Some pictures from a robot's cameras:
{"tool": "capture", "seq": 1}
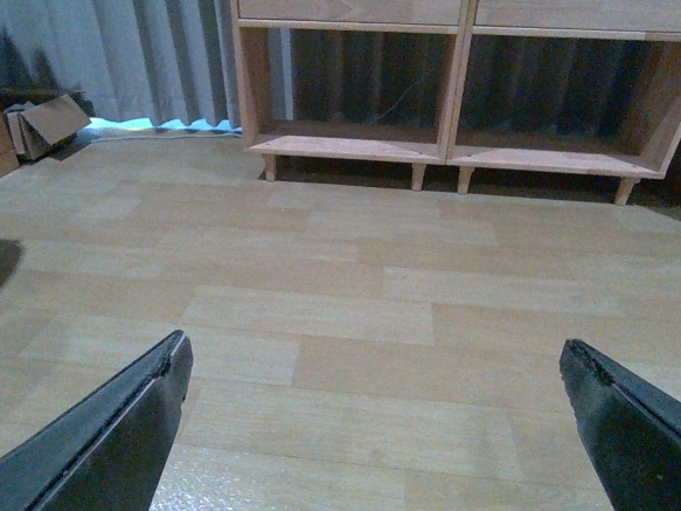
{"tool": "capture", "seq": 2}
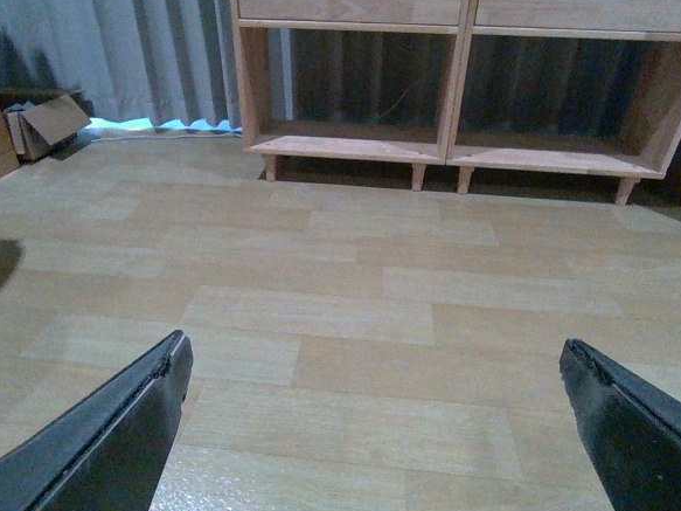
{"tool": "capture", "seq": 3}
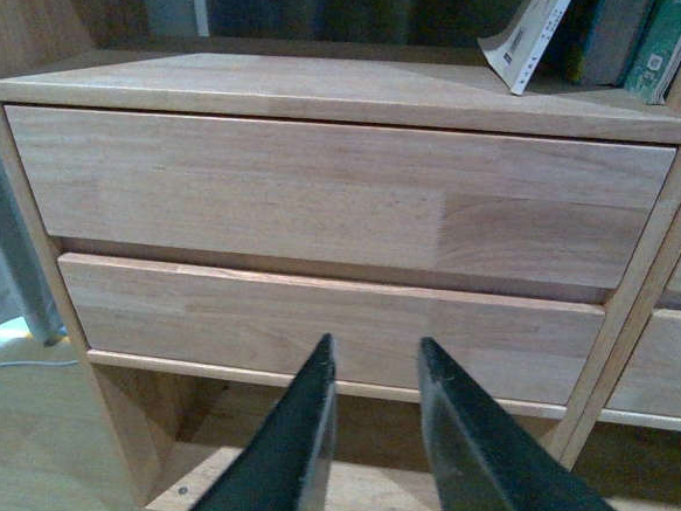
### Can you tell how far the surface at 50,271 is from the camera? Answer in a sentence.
The surface at 50,271 appears at a camera distance of 49.6 cm.

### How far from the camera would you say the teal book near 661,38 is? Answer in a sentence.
The camera sees the teal book near 661,38 at a depth of 37.1 cm.

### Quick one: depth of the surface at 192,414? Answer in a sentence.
In this image, the depth of the surface at 192,414 is roughly 88.2 cm.

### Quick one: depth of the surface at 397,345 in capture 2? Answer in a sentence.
From the lens, the surface at 397,345 in capture 2 is about 84.9 cm away.

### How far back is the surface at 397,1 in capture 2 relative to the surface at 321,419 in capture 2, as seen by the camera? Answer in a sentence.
The surface at 397,1 in capture 2 sits deeper in the scene than the surface at 321,419 in capture 2, by 42.9 cm.

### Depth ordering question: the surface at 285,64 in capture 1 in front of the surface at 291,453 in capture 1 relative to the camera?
no

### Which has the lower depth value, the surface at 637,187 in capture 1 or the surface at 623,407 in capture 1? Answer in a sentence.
Of the surface at 637,187 in capture 1 and the surface at 623,407 in capture 1, the camera is closer to the surface at 623,407 in capture 1.

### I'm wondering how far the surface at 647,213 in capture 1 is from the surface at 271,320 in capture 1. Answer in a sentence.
The surface at 271,320 in capture 1 and the surface at 647,213 in capture 1 sit about 112.5 cm from each other.

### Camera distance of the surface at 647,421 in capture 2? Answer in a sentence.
The camera's distance to the surface at 647,421 in capture 2 comes out to 7.7 cm.

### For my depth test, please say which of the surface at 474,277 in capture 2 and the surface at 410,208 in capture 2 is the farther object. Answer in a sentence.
Given the surface at 474,277 in capture 2 and the surface at 410,208 in capture 2, the farther one from the lens is the surface at 410,208 in capture 2.

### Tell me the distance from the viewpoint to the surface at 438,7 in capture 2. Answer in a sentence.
The camera sees the surface at 438,7 in capture 2 at a depth of 113.9 cm.

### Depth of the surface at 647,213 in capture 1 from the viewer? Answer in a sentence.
Judging by eye, the surface at 647,213 in capture 1 is 132.9 cm from the camera.

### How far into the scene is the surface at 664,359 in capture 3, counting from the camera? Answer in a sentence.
The z-distance from the camera to the surface at 664,359 in capture 3 is 46.0 cm.

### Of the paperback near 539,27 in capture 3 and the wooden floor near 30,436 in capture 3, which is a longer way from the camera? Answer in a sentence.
For the paperback near 539,27 in capture 3 versus the wooden floor near 30,436 in capture 3, the deeper object is the wooden floor.

